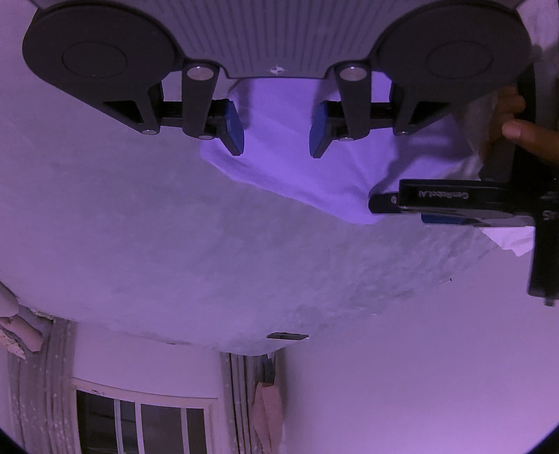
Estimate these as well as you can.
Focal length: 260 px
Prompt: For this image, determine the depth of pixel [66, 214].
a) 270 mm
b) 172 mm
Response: a

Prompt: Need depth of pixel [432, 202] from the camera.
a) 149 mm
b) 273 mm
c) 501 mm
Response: a

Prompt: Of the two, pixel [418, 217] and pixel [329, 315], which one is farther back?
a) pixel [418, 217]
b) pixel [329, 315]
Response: b

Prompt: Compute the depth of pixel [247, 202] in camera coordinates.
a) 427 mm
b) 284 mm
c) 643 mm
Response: b

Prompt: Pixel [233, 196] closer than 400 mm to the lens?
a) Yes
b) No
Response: a

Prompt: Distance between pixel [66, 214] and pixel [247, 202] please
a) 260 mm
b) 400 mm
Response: a

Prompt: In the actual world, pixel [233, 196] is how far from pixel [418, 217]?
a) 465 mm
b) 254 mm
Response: b

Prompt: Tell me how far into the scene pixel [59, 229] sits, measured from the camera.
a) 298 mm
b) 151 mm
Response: a

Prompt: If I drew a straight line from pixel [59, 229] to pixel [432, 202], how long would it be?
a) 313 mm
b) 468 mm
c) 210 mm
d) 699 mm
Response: b

